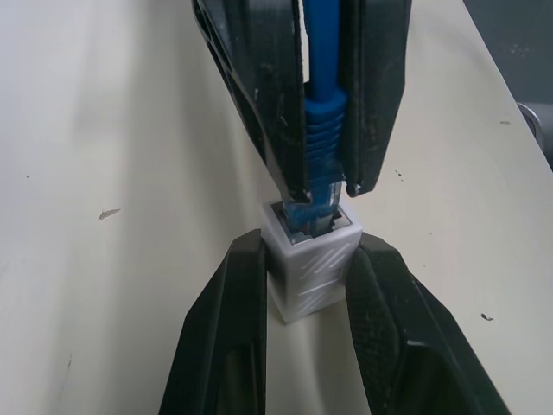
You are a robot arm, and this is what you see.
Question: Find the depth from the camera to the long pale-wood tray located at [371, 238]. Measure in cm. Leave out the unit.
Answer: no long pale-wood tray in this image

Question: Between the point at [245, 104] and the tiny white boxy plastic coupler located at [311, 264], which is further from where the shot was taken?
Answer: tiny white boxy plastic coupler located at [311, 264]

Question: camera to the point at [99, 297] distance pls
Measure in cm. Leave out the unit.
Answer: 10.3

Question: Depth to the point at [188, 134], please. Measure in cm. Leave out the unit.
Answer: 13.3

